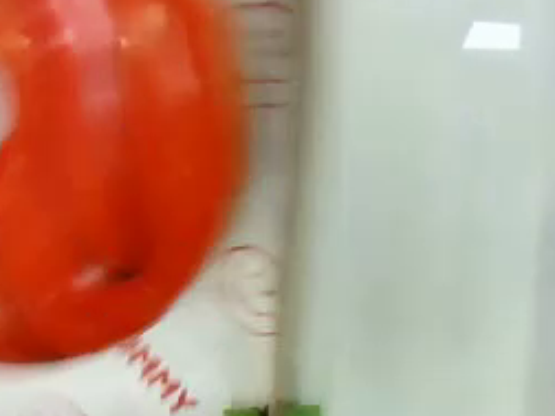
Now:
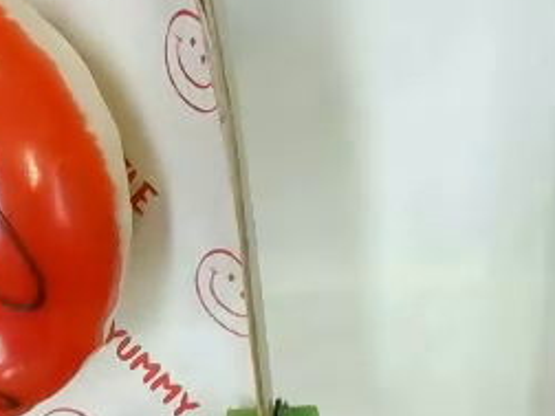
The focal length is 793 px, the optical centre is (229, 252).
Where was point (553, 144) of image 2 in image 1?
[541, 24]
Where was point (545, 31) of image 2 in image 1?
out of view
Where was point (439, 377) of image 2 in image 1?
[398, 370]
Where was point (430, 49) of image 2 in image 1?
out of view
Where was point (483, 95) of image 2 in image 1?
out of view
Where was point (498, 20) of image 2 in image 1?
out of view
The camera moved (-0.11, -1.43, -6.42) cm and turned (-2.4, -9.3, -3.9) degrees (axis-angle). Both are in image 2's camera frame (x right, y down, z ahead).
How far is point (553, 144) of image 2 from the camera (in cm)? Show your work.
Match in image 1: (541, 24)
Lens distortion: too large to triangulate
Depth ≈ 17.9 cm
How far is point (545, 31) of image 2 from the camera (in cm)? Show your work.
Match in image 1: out of view, so can't triangulate
Depth ≈ 17.2 cm
